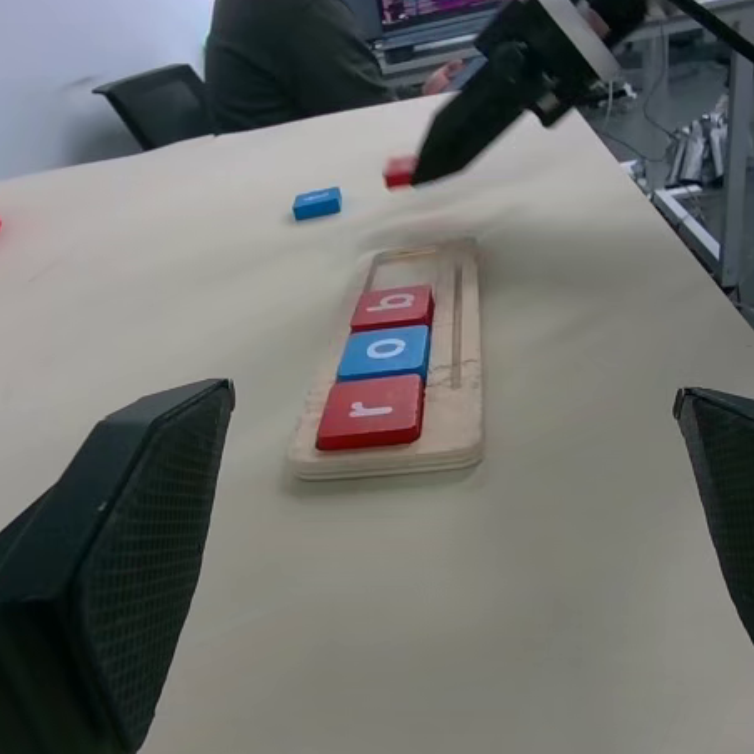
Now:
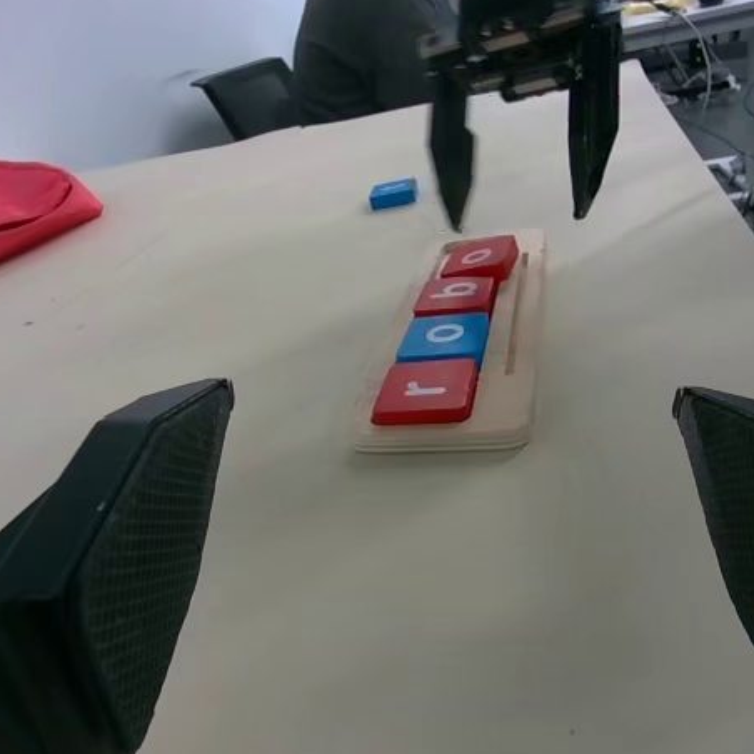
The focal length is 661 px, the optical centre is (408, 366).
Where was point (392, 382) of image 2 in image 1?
[335, 403]
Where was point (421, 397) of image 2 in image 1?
[367, 418]
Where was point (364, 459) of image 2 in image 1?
[308, 487]
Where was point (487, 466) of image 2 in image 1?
[441, 486]
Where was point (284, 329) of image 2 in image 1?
[212, 350]
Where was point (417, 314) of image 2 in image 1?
[355, 329]
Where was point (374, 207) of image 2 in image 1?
[298, 218]
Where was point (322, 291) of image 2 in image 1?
[250, 307]
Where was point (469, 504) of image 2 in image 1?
[426, 528]
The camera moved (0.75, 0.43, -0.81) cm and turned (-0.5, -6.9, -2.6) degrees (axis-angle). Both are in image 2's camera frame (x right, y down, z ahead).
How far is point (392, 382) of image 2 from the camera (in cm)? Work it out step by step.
Match in image 1: (335, 403)
Lens distortion: small
Without the rotation = (335, 403) rotated by (0.5, 6.9, 2.6) degrees = (413, 395)
Shift in x = 413 - 392 = 21 px
Pixels from centre = 413 - 408 = 5 px
Depth = (focal length * move right - pixels from centre * move ahead) / shift = (661 * 0.75 - 5 * (-0.81)) / 21 = (495.75 - (-4.05)) / 21 = 499.8 / 21 = 23.8 cm
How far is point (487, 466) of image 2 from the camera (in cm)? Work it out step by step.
Match in image 1: (441, 486)
Lens distortion: small
Without the rotation = (441, 486) rotated by (0.5, 6.9, 2.6) degrees = (516, 485)
Shift in x = 516 - 487 = 29 px
Pixels from centre = 516 - 408 = 108 px
Depth = (focal length * move right - pixels from centre * move ahead) / shift = (661 * 0.75 - 108 * (-0.81)) / 29 = (495.75 - (-87.48)) / 29 = 583.23 / 29 = 20.1 cm
